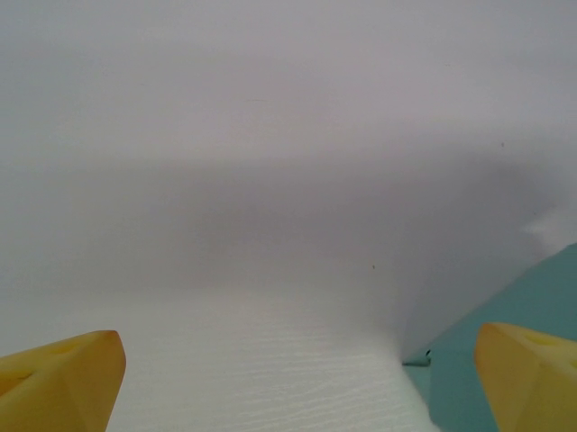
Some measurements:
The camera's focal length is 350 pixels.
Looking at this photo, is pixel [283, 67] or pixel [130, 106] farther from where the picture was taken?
pixel [283, 67]

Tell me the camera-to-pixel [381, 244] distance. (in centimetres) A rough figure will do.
29

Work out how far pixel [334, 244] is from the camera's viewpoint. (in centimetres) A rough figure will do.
28

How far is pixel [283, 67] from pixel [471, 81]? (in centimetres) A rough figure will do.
21

